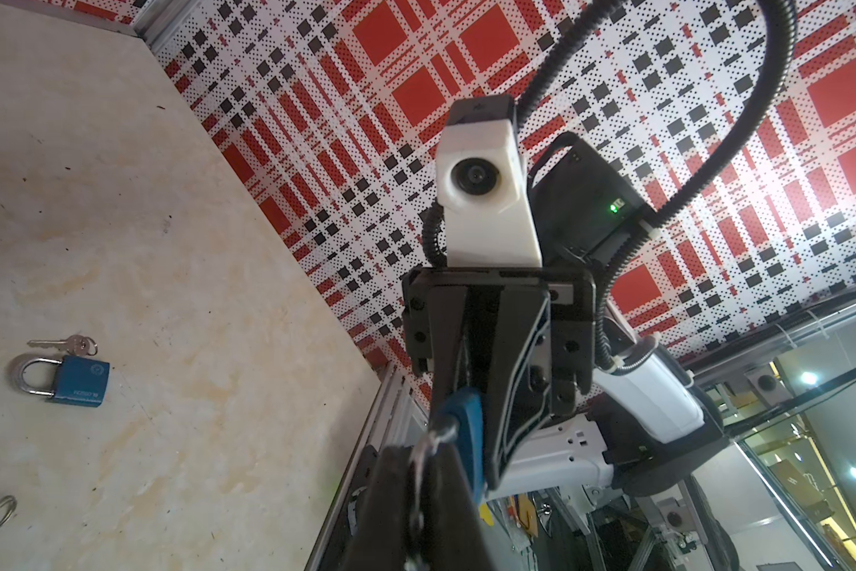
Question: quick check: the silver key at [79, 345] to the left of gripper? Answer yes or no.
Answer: yes

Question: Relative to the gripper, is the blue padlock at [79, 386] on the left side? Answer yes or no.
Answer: yes

